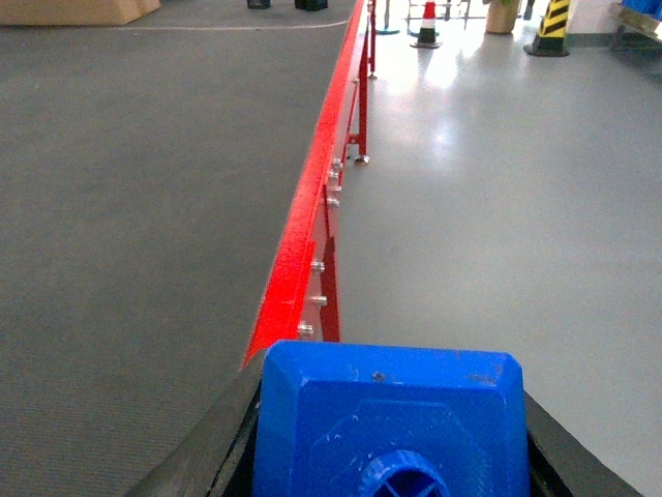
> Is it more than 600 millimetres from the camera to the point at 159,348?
No.
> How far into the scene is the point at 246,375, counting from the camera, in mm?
About 84 millimetres.
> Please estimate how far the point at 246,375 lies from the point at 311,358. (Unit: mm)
About 21 millimetres.
